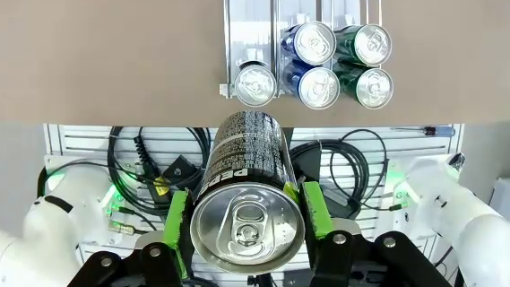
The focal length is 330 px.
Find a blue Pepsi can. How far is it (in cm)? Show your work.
Location: (315, 87)
Edges: (305, 104), (314, 67)
Apparent size = sqrt((314 - 305)^2 + (104 - 67)^2) = 38 px
True size: about 4.5 cm
Distance = focal length * true size / apparent size = 330 * 4.5 / 38 = 39.1 cm
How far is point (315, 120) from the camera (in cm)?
53.4
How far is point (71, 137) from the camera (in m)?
0.71
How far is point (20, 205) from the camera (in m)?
1.62
